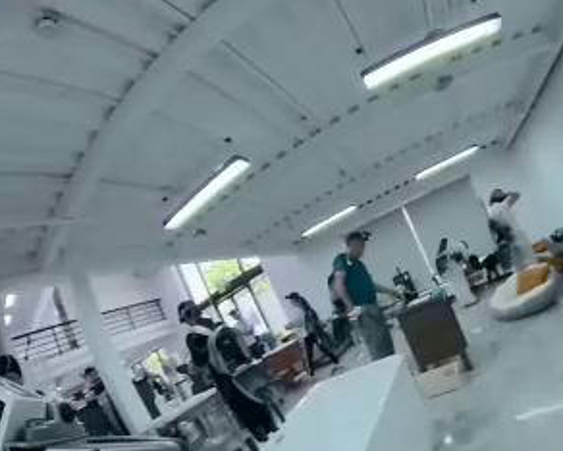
Q: Estimate the camera's range to the surface at x=276, y=141. (in feet) A rough figure will do. Tell me briefly.
A: 11 feet from the camera.
Q: Estimate depth: the surface at x=151, y=199. (in feet) A rough figure will do. Tell me briefly.
A: 11 feet, roughly.
Q: i need the depth for the surface at x=272, y=444
(in feet) A rough figure will do. Tell me briefly.
A: It's roughly 4 feet from the lens.
Q: Between the surface at x=392, y=174 and the surface at x=303, y=145, what's closest to the camera? Tell me briefly.
A: The nearer one is the surface at x=303, y=145.
Q: What's the depth of the surface at x=301, y=110 in this frame (feet)? A rough figure will do. Tell me briefly.
A: The depth is 10 feet.
Q: Is the gap between the camera and the surface at x=205, y=426 smaller than 5 feet? Write 1 for yes and 0 for no.
A: 0
Q: Estimate the true distance between the surface at x=205, y=426 and the surface at x=276, y=141. (in feet) A rough figure will do. Tell me briefly.
A: About 11 feet.
